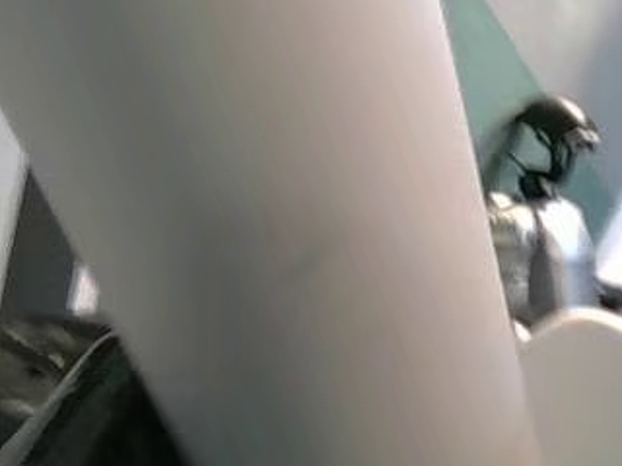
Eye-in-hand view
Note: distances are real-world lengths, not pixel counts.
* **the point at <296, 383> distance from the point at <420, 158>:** 20 mm
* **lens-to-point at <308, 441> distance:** 65 mm
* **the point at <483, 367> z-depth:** 70 mm
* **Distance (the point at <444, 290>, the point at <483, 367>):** 10 mm
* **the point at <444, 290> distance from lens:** 65 mm
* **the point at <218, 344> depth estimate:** 62 mm
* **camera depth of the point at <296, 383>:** 63 mm
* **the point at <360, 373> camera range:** 63 mm
